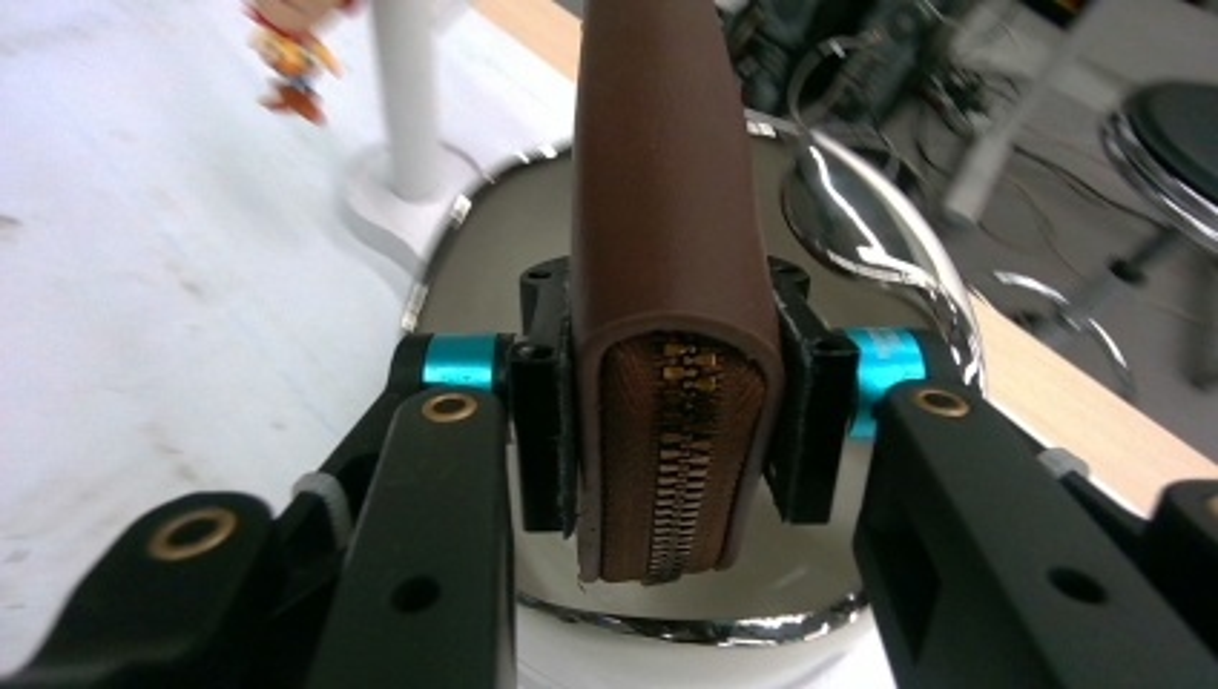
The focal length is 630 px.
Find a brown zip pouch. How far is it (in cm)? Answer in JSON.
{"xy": [673, 322], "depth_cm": 8.3}
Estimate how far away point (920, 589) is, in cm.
7.0
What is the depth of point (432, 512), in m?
0.059
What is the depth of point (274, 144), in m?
0.274
